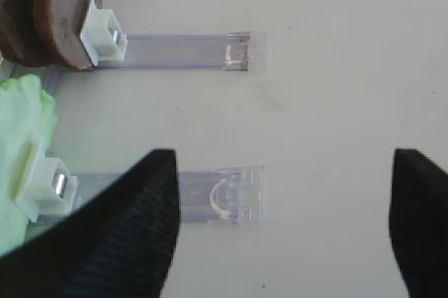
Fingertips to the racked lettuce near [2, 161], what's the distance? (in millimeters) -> From the end effector fingertips to the racked lettuce near [2, 161] it is 218mm.
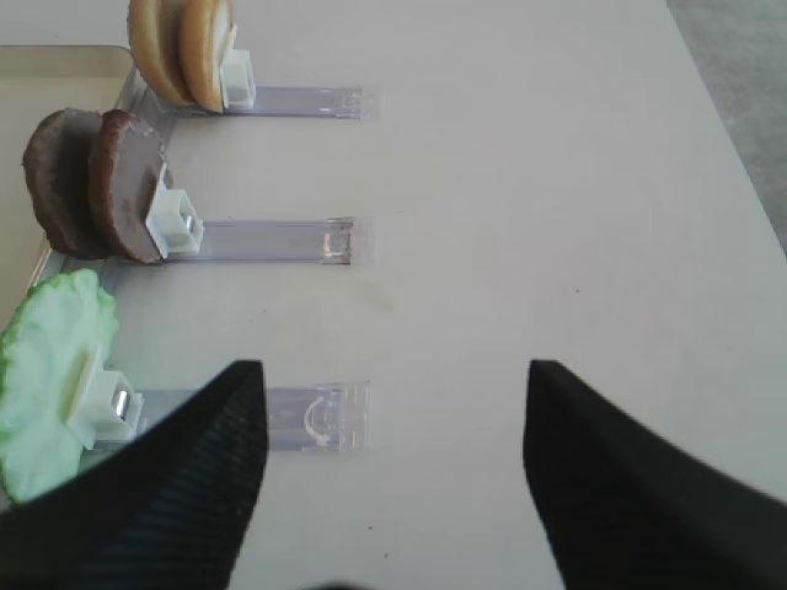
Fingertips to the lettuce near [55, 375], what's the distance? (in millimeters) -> From the end effector fingertips to the lettuce near [55, 375] it is 221mm.
